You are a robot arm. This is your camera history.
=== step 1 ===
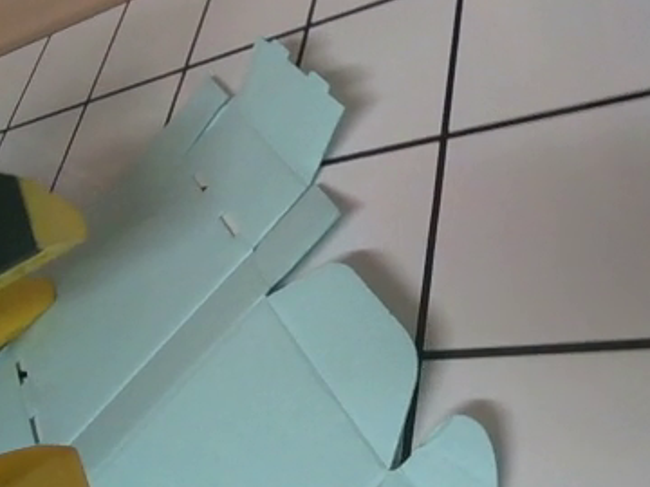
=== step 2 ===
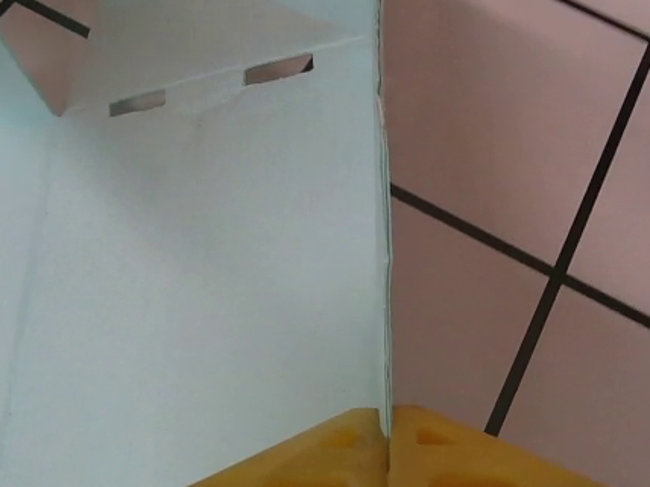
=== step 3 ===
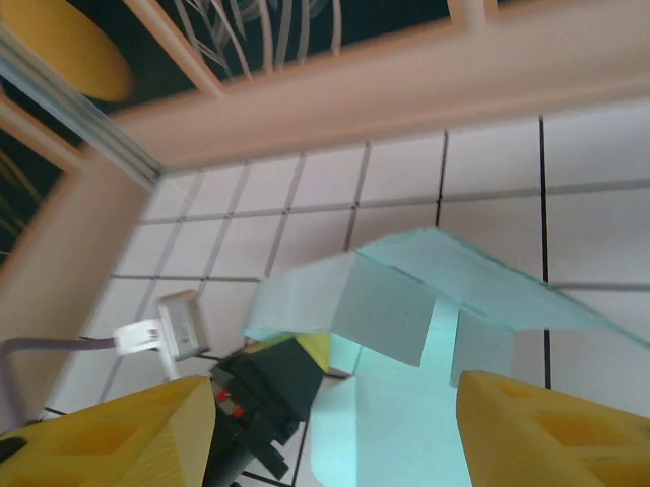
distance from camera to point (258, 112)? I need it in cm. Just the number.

57.5

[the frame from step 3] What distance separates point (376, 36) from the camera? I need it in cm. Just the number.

43.2

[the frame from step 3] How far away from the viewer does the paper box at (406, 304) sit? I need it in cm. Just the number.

18.1

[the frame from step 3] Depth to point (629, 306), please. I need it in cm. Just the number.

30.7

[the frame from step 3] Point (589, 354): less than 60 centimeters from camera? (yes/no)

Yes

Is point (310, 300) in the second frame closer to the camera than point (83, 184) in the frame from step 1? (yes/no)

Yes

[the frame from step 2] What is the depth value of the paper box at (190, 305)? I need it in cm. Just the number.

15.2

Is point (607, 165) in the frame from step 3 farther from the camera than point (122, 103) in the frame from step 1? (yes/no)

No

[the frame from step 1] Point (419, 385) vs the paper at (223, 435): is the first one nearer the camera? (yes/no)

Yes

